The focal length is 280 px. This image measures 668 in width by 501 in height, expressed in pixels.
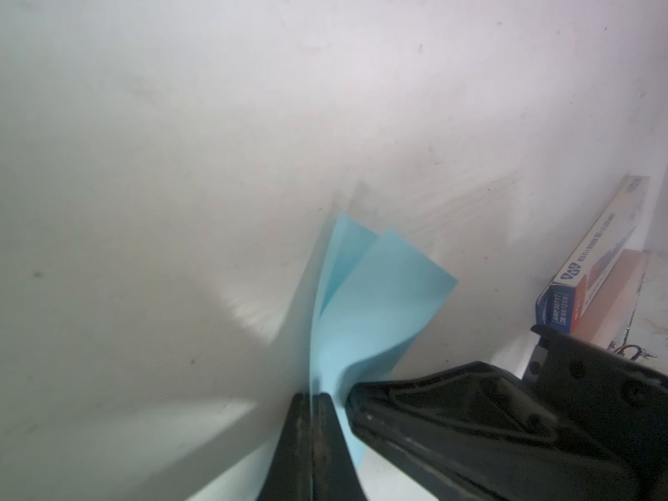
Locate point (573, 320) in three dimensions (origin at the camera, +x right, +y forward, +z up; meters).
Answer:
(0.194, 0.245, -0.053)

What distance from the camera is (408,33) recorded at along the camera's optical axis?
8.4 cm

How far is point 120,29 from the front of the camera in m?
0.046

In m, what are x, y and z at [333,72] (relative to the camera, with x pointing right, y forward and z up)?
(0.000, 0.072, 0.043)

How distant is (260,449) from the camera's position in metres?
0.093

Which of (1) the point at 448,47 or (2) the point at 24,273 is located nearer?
(2) the point at 24,273

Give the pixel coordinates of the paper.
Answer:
(374, 294)

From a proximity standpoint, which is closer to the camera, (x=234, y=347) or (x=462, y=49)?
(x=234, y=347)

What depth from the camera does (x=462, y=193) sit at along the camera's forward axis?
123mm

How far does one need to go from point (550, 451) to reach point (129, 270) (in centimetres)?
14.3

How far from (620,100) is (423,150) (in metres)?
0.242

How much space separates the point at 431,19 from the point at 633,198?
330 mm

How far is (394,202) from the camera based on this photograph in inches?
3.88

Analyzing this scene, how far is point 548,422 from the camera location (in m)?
0.122

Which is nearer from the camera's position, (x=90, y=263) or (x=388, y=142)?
(x=90, y=263)

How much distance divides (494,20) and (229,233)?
0.398 ft

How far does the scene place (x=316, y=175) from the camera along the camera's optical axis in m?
0.077

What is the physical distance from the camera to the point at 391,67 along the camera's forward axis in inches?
3.26
